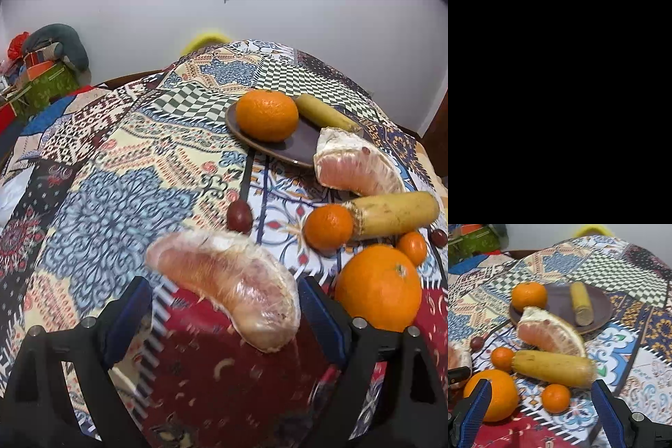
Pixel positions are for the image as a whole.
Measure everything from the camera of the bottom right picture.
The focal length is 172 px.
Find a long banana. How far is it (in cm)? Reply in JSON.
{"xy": [553, 368], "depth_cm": 18.2}
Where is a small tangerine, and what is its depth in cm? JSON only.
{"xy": [556, 397], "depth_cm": 17.3}
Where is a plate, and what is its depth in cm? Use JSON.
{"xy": [601, 311], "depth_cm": 28.7}
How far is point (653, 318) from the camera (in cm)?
26.9
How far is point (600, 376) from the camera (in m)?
0.204
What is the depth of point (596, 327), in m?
0.247
